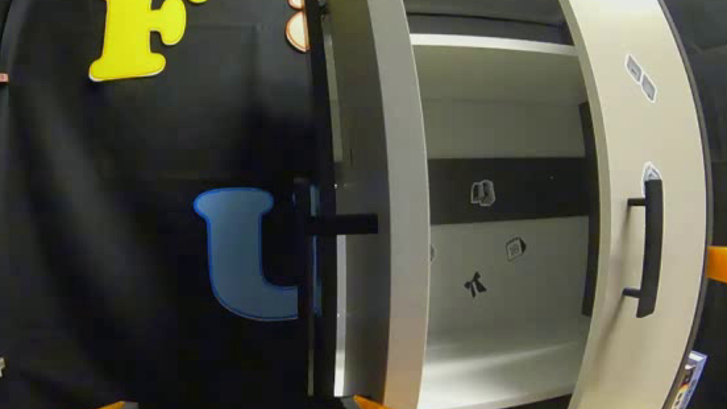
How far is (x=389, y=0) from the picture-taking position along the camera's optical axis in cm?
15.2

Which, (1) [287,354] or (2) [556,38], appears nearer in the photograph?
(2) [556,38]

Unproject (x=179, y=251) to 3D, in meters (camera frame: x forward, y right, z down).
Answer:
(0.832, -0.389, 0.116)

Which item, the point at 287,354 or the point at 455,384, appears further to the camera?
the point at 287,354

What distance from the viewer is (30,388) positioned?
642mm

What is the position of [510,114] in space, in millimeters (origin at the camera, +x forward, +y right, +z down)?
(749, 285, -186)

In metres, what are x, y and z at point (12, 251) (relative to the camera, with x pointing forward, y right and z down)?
(0.654, -0.726, 0.117)

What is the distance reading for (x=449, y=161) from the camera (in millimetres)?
729

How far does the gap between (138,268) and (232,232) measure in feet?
0.743

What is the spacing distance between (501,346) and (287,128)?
0.640 m

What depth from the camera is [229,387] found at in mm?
848

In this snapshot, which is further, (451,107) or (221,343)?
(221,343)

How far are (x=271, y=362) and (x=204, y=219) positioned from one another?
39.4 centimetres

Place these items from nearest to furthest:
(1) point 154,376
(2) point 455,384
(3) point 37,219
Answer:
1. (2) point 455,384
2. (3) point 37,219
3. (1) point 154,376

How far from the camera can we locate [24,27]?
682mm

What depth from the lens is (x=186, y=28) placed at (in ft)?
2.774

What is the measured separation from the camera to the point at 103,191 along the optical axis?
773mm

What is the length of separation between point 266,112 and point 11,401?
964 mm

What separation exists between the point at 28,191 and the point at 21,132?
15.6cm

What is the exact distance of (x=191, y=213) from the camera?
84.1 centimetres

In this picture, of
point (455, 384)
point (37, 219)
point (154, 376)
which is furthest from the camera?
point (154, 376)

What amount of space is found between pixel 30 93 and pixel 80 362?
0.726 meters

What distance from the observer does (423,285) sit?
151mm
